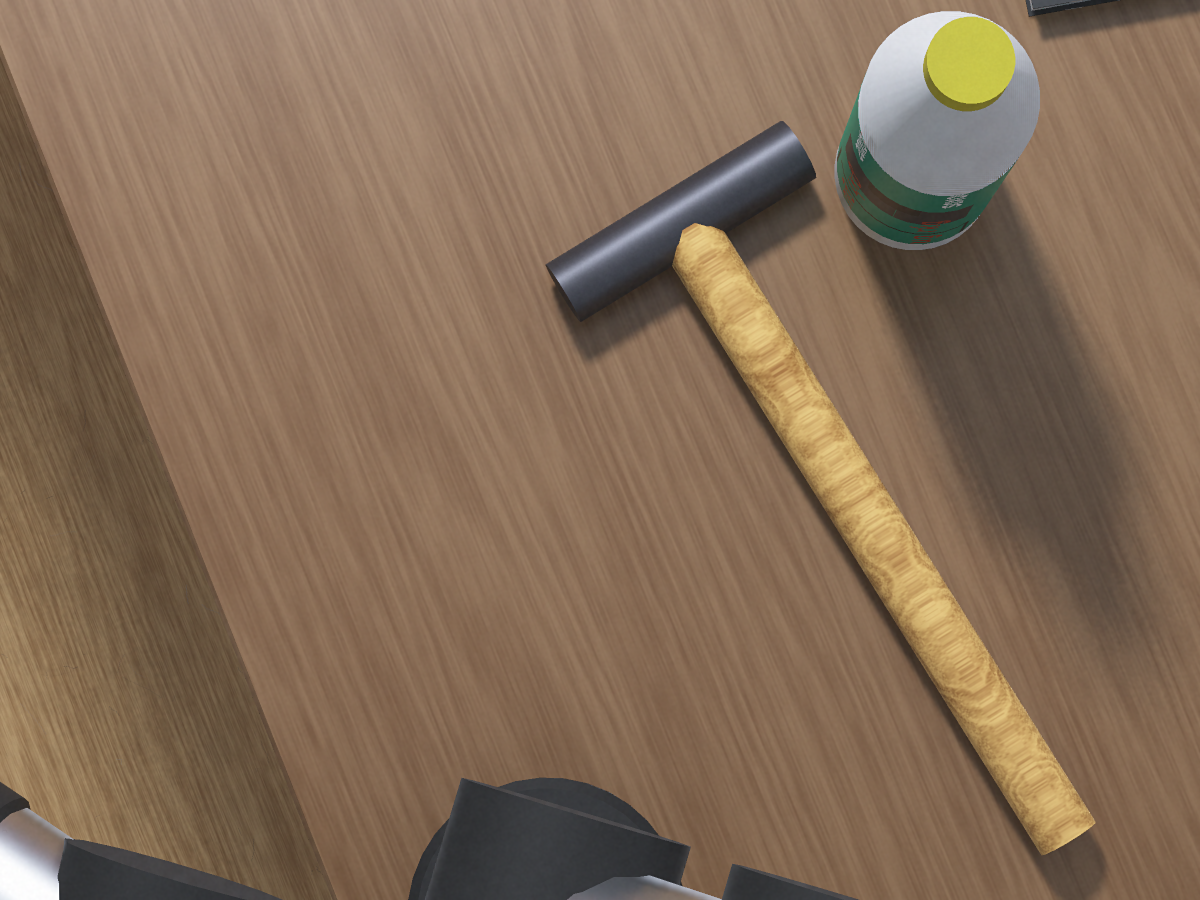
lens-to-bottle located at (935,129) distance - 1.11 meters
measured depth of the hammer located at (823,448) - 1.24 meters
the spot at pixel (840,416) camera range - 1.25 meters
